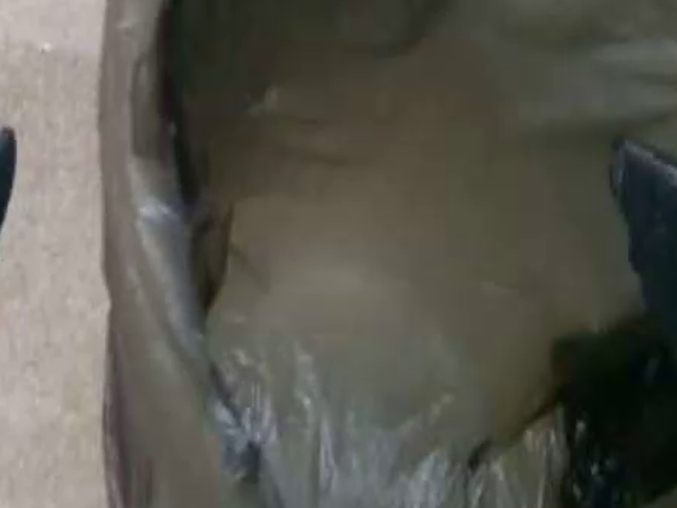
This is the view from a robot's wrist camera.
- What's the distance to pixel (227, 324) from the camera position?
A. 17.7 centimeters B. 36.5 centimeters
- B. 36.5 centimeters
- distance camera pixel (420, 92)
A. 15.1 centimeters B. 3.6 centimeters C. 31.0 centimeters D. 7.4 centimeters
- C. 31.0 centimeters
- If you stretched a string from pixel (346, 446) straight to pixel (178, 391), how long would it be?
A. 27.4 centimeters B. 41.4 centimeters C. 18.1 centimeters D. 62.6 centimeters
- A. 27.4 centimeters
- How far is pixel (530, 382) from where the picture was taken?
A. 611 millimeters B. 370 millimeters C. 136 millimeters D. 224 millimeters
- B. 370 millimeters
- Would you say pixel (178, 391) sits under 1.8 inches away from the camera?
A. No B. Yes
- A. No
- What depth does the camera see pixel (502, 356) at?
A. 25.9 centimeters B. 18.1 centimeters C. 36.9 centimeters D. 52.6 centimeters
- C. 36.9 centimeters
